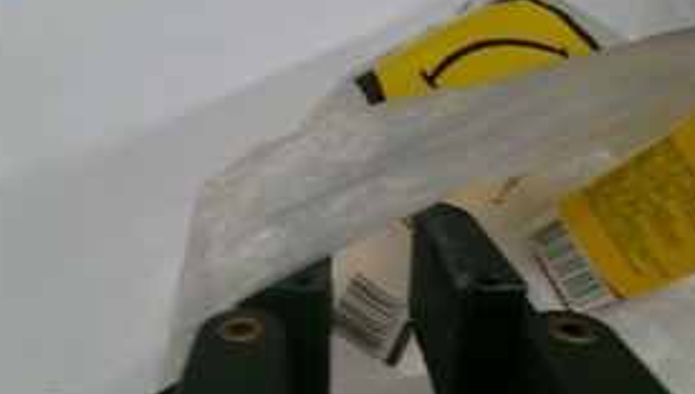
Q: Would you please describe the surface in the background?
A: It is a plain, white or light grey surface.
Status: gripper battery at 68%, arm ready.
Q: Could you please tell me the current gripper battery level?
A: It is at 68%.
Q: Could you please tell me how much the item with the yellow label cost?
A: I'm sorry, but the price can't be told from this photo.
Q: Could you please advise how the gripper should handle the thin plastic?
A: Grip it gently to avoid tearing.
Q: the depth at pixel (185,238)? Measure in mm. Reply in plain English.
A: Approximately 177 millimetres.
